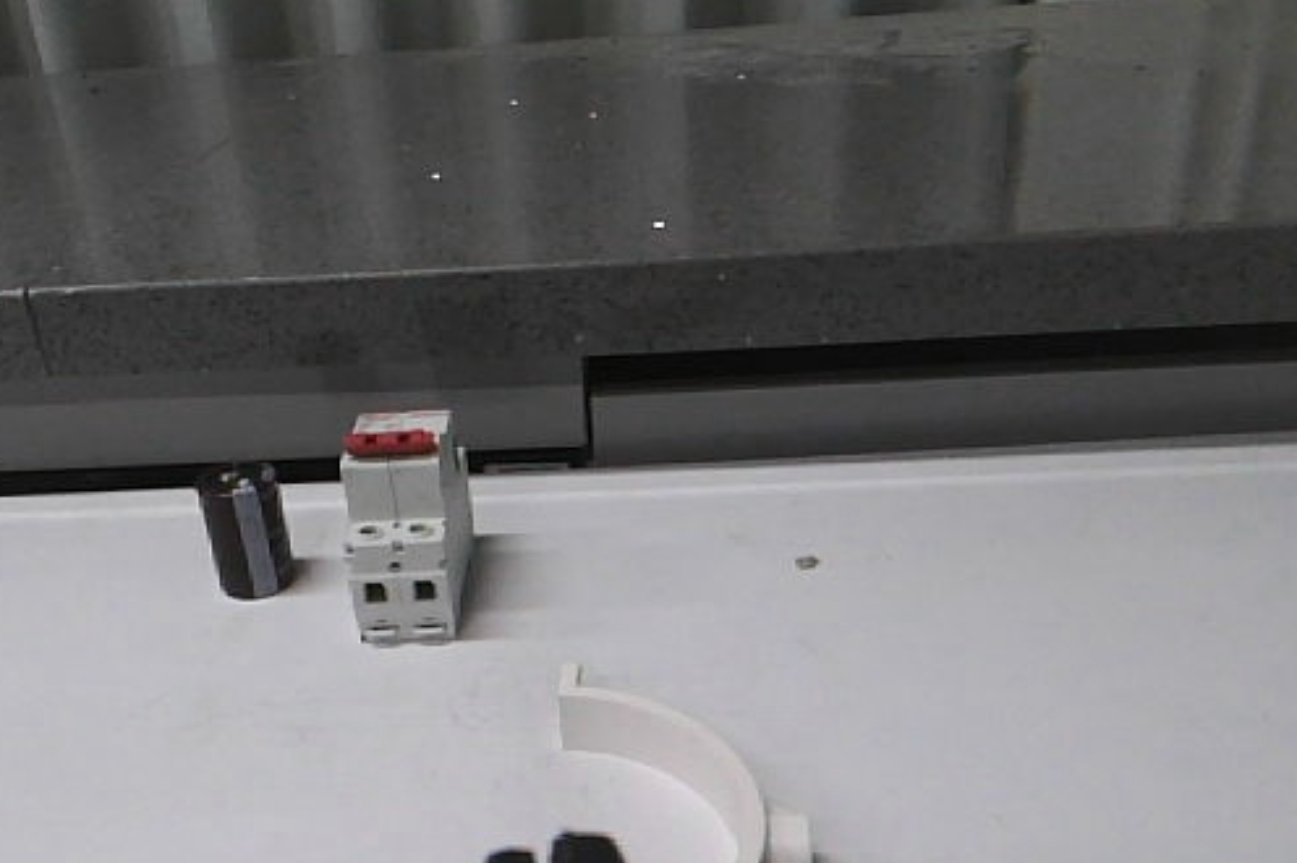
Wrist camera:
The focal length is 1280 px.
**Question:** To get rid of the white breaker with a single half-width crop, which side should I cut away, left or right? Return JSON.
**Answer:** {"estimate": "left"}

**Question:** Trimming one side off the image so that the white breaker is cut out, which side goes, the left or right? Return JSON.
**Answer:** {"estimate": "left"}

